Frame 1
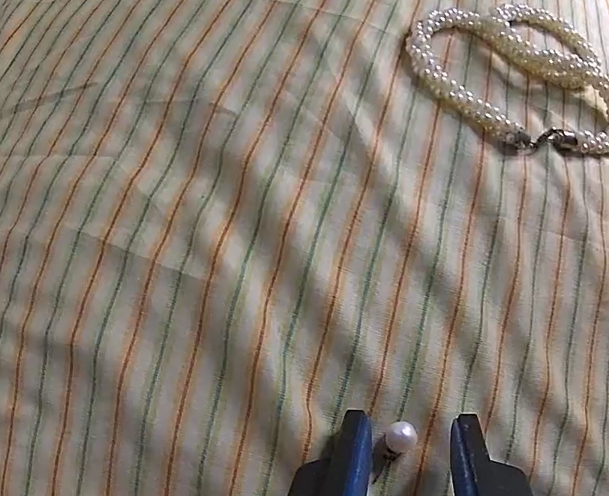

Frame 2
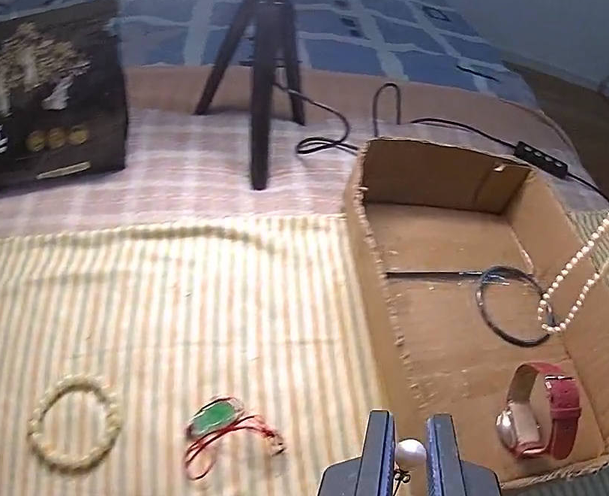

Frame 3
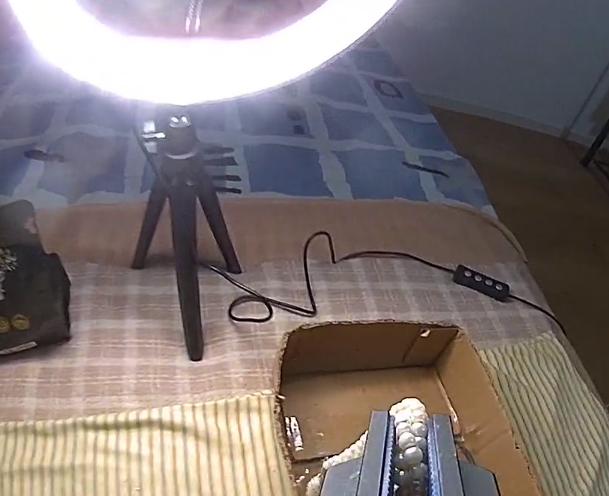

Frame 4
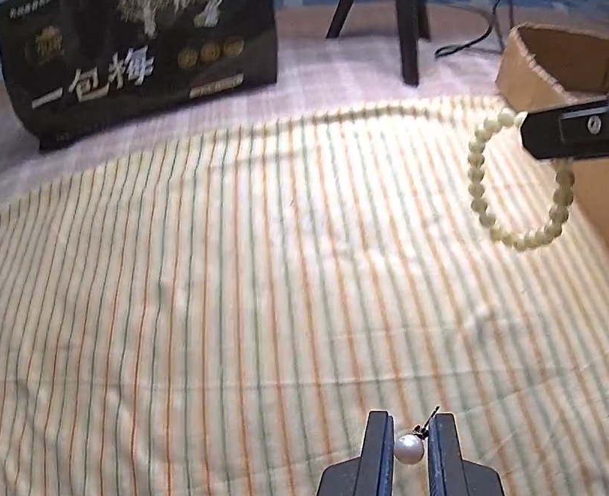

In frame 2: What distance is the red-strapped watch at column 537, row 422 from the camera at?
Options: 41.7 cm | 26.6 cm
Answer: 26.6 cm
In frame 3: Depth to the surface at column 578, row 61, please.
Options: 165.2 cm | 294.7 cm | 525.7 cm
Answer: 165.2 cm
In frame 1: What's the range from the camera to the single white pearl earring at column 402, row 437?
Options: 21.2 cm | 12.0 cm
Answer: 12.0 cm
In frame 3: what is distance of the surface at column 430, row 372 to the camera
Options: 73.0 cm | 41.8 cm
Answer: 41.8 cm
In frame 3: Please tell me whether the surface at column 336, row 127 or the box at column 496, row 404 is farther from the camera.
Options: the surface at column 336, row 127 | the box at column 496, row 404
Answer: the surface at column 336, row 127
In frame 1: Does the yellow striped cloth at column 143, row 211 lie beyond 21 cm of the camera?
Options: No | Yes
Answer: No
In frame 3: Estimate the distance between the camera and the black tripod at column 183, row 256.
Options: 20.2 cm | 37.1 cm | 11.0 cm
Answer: 37.1 cm
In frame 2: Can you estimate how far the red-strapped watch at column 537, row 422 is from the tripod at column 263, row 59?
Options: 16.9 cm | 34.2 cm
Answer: 34.2 cm
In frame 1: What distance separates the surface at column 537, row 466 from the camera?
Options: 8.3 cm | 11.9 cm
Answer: 11.9 cm
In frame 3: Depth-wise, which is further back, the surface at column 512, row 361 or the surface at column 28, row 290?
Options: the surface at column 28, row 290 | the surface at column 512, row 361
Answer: the surface at column 512, row 361
